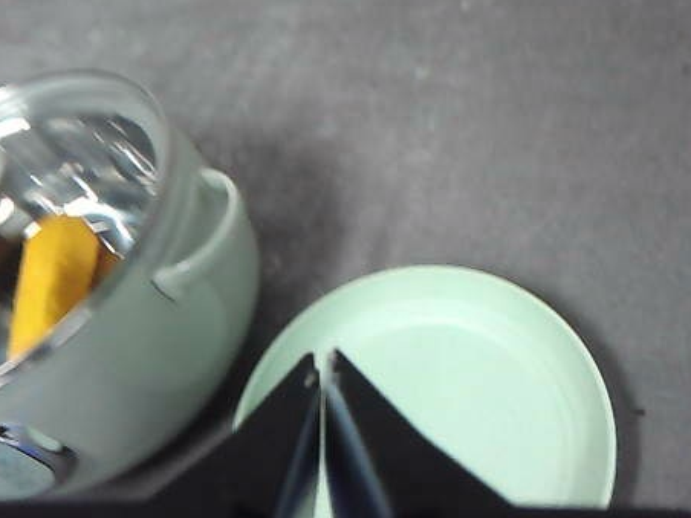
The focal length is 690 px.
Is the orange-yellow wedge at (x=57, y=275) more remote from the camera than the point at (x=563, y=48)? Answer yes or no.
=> no
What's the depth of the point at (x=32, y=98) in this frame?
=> The camera is separated from the point at (x=32, y=98) by 43.9 centimeters.
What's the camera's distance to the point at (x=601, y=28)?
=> Relative to the camera, the point at (x=601, y=28) sits at a depth of 50.7 centimeters.
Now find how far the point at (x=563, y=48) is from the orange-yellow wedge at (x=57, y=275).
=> The straight-line distance between the orange-yellow wedge at (x=57, y=275) and the point at (x=563, y=48) is 38.7 centimeters.
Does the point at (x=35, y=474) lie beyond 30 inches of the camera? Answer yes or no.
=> no
